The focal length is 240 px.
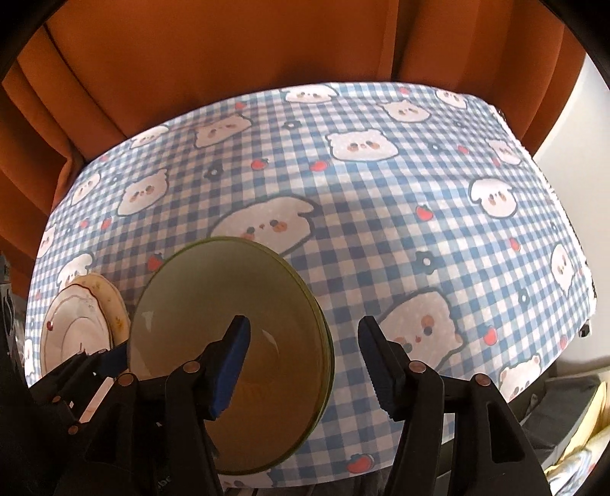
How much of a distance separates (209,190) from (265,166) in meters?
0.079

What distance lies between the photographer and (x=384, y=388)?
7.4 cm

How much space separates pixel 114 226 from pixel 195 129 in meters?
0.217

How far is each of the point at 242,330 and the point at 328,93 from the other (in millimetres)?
451

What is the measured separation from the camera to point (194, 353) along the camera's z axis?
134 mm

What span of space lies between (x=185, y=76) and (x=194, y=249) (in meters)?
0.407

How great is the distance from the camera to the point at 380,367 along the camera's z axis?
0.081 meters

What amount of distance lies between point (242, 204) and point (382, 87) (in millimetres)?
386

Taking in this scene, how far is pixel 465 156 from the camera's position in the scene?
29.3 centimetres

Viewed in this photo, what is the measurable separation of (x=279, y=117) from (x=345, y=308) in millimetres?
319

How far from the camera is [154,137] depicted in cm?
35.4

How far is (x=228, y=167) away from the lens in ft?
0.955

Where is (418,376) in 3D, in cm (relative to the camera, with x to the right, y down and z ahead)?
(4.0, 4.0, 6.8)

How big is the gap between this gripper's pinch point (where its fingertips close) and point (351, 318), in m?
0.089

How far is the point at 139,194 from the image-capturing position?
288mm

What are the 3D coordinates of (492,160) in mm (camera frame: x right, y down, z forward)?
(343, -184, 293)

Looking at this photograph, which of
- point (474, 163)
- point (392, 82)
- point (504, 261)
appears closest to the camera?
point (504, 261)

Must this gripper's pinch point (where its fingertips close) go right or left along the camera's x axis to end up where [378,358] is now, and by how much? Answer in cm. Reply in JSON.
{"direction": "right", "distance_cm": 2.9}

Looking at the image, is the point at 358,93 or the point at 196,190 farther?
the point at 358,93

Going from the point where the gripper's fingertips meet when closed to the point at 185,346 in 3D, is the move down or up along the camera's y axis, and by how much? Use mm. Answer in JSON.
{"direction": "down", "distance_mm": 19}

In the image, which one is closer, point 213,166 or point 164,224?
point 164,224

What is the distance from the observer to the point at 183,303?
0.440 feet

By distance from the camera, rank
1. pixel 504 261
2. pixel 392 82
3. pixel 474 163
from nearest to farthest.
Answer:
pixel 504 261, pixel 474 163, pixel 392 82

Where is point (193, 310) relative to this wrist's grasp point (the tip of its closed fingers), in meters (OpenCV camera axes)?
(-0.071, -0.005, 0.007)

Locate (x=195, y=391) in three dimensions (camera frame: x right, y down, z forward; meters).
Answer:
(-0.037, 0.044, 0.065)

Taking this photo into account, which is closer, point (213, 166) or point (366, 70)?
point (213, 166)

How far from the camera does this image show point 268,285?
131 mm
